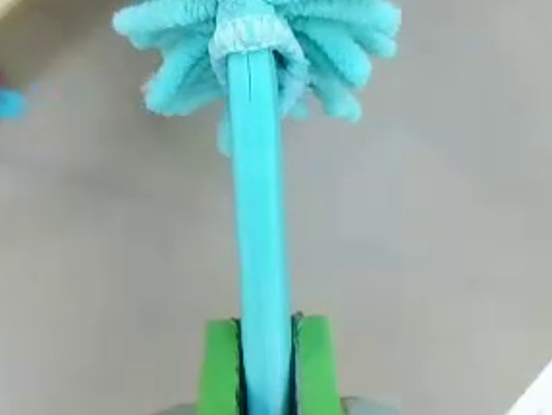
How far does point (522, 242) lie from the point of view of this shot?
approx. 49.0 centimetres
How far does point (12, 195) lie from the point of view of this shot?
approx. 44.3 centimetres
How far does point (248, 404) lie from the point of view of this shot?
approx. 13.0 centimetres
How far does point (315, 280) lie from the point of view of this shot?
approx. 46.9 centimetres
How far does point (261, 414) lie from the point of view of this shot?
approx. 12.9 centimetres
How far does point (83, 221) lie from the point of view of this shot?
approx. 44.9 centimetres
